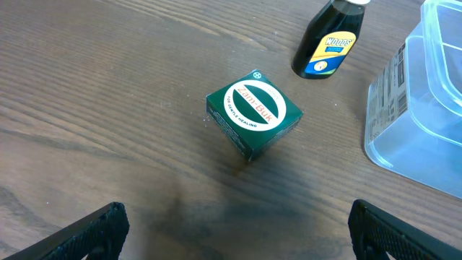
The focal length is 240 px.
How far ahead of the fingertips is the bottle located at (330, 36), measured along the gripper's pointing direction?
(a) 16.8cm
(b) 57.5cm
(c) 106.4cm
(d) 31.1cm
a
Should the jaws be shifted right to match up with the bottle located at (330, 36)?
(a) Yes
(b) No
a
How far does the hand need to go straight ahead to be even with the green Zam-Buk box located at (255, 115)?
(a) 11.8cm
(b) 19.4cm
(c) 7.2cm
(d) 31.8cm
a
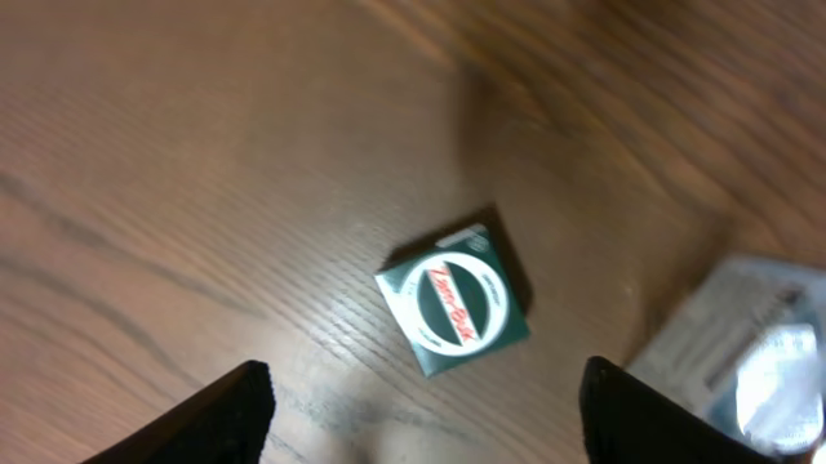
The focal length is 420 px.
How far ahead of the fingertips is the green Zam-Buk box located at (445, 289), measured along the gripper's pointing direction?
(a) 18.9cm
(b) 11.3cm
b
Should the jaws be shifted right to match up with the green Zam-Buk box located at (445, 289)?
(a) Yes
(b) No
a
